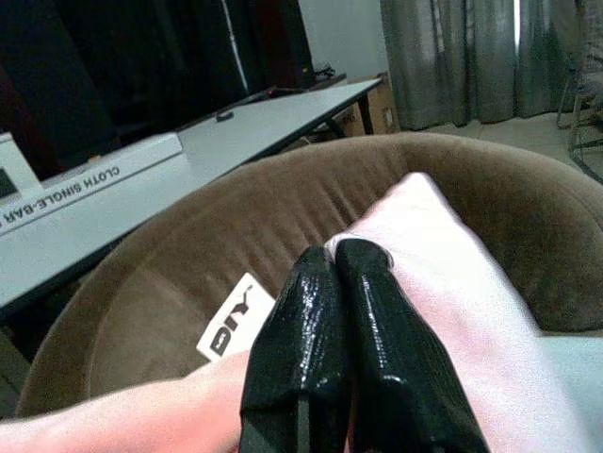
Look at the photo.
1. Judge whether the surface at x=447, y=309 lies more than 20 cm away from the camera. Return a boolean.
False
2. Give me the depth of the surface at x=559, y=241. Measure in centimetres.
~57.9 cm.
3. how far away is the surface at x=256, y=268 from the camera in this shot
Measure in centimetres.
~59.5 cm.
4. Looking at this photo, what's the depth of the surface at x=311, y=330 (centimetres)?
~6.4 cm.
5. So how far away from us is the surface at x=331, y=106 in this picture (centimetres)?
~109.9 cm.
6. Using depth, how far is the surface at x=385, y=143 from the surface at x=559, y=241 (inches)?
~12.8 in.
